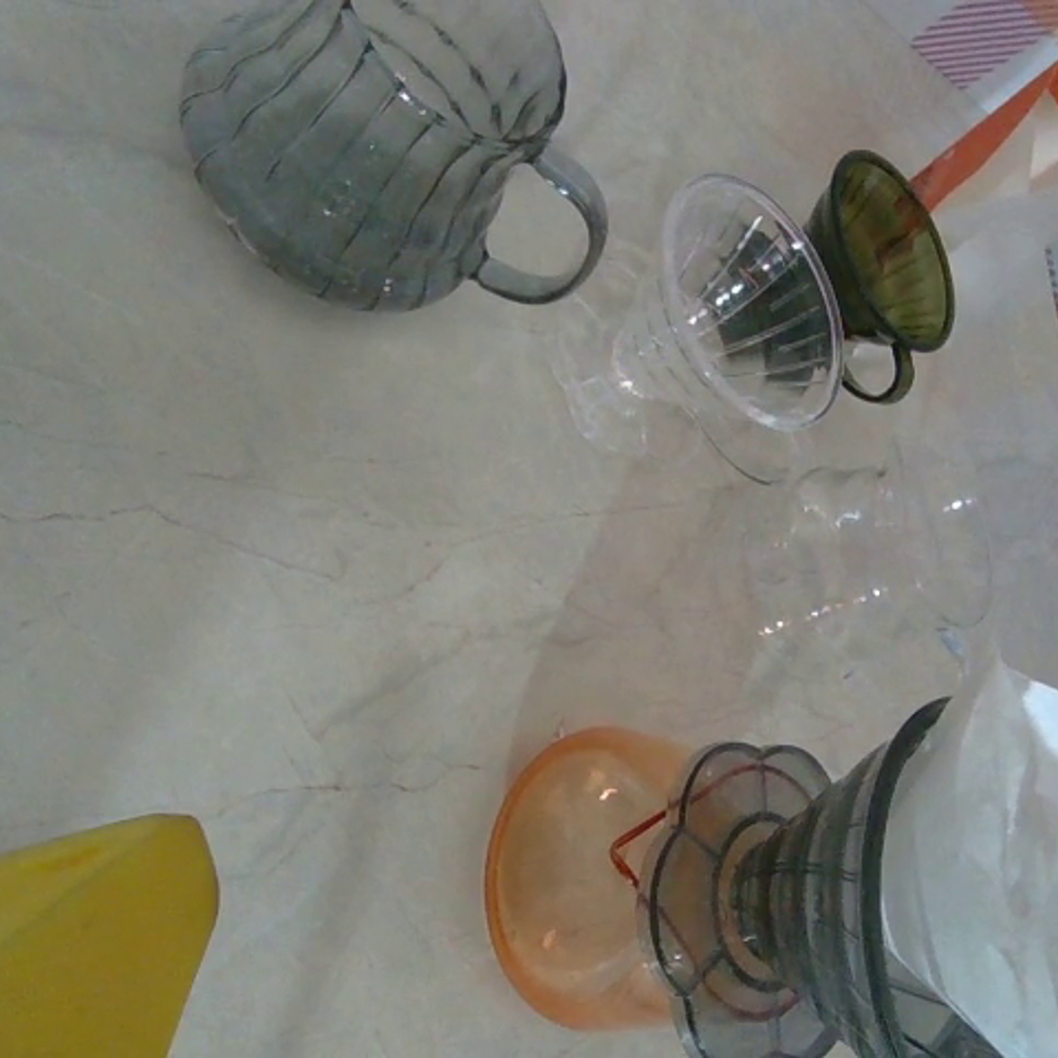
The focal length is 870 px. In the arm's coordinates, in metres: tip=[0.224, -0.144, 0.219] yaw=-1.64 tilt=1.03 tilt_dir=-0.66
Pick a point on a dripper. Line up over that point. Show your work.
Dripper: at (827, 893)
Where the gripper would land: (134, 848)
Gap right in the picture ≈ 0.111 m
Gap up in the picture ≈ -0.010 m
Picture right, in the arm's axes = (cos(yaw), sin(yaw)) = (cos(-1.64), sin(-1.64)) = (-0.069, -0.998)
Picture up, in the arm's axes = (-sin(yaw), cos(yaw)) = (0.998, -0.069)
Move = gap right × picture right + gap up × picture up = 0.111 × (-0.069, -0.998) + (-0.010) × (0.998, -0.069) = (-0.018, -0.110) m
Target = tip + move = (0.224, -0.144) + (-0.018, -0.110) = (0.206, -0.254) m
Distance to move = √((-0.018)² + (-0.110)²) = 0.111 m
Lined up already (within 0.02 m)? 0.111 ≥ 0.02, so no
